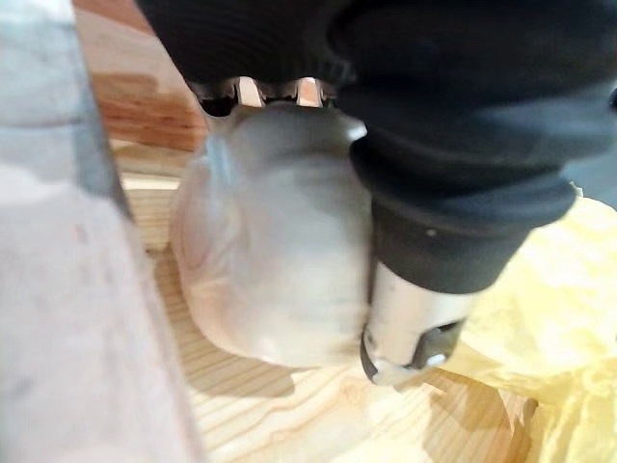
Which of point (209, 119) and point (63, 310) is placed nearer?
point (63, 310)

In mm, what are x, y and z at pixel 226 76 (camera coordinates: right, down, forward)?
(-24, -44, 78)

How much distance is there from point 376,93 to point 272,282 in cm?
5.8

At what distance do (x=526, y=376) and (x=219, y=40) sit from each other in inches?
8.14

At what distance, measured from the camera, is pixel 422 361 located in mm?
87

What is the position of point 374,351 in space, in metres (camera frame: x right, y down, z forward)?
(0.018, 0.035, 0.091)

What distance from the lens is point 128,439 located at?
0.233 ft

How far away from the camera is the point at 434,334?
80 millimetres

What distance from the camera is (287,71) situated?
0.234ft

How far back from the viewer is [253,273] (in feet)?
0.297

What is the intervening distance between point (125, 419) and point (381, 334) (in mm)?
70

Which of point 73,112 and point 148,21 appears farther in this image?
point 73,112

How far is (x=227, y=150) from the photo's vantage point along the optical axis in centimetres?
9.9

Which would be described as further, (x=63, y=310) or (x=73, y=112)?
(x=73, y=112)

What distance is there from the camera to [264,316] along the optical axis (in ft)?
0.307

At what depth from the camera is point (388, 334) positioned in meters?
0.085

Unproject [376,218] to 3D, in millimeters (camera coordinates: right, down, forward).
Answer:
(15, -5, 71)

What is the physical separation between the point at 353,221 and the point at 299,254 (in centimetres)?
1.8

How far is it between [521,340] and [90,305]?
18.7cm

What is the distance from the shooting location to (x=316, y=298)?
0.088 m

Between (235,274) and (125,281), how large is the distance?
0.033 m
